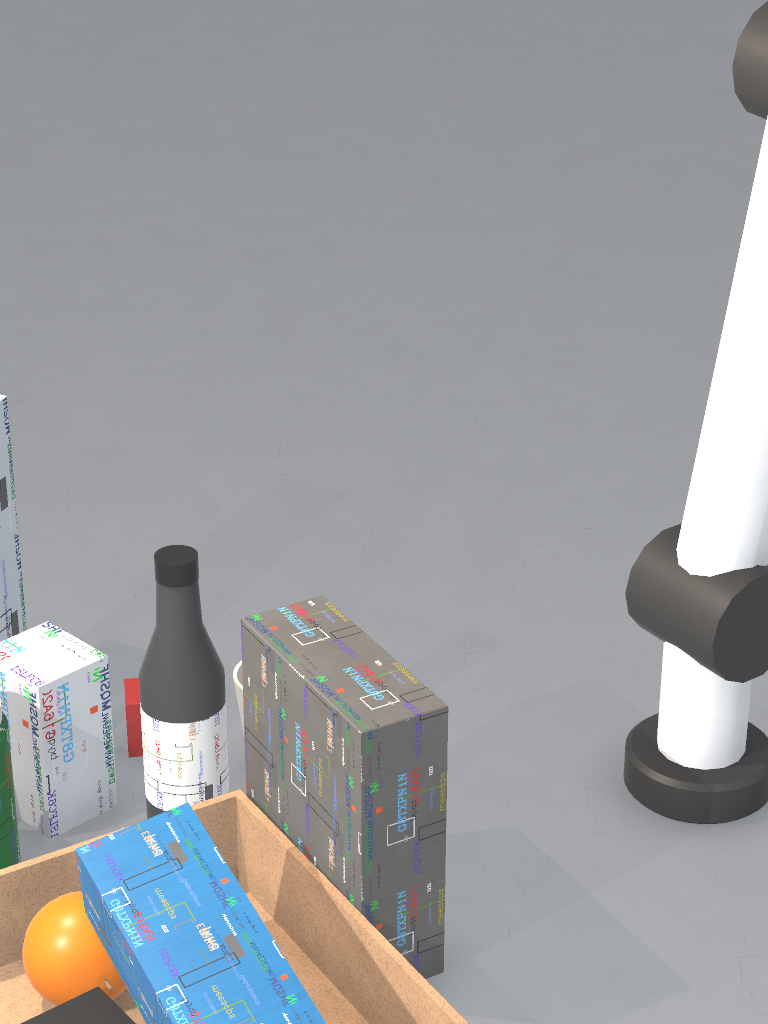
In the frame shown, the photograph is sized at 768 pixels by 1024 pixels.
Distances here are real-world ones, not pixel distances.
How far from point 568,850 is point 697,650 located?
6.83 inches

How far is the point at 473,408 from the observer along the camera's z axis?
7.362ft

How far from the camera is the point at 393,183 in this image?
9.507ft

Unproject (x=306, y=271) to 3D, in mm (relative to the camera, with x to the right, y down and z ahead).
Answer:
(-93, -290, 2601)

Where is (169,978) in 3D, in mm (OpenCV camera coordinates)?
(-123, 268, 1242)

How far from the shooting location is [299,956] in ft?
4.734

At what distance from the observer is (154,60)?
344.5cm

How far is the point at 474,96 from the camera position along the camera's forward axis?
128.61 inches

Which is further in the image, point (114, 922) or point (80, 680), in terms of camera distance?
point (80, 680)

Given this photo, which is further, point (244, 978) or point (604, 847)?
point (604, 847)

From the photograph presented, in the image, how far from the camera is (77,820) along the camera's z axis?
1.577 m

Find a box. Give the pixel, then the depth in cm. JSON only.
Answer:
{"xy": [351, 767], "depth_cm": 133.3}

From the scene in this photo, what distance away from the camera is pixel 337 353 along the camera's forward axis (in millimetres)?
2374

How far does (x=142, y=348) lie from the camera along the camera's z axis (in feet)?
7.829

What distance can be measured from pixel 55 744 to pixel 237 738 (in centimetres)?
19.2

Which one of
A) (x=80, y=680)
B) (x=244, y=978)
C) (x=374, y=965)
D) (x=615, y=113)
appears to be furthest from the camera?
(x=615, y=113)

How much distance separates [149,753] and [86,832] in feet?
0.330

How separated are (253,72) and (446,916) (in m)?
2.144
